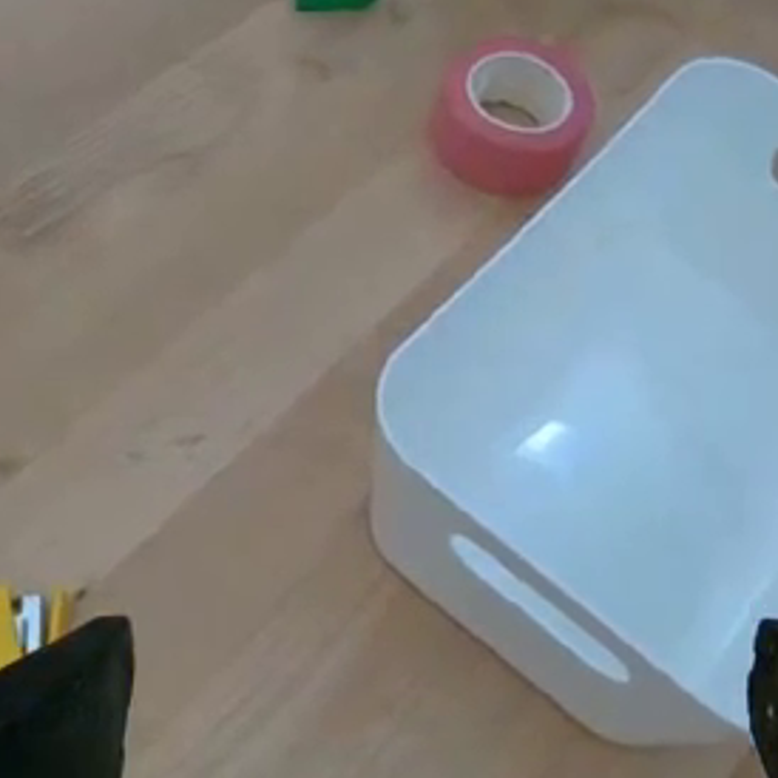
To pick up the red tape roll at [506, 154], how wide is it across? around 5.9 centimetres
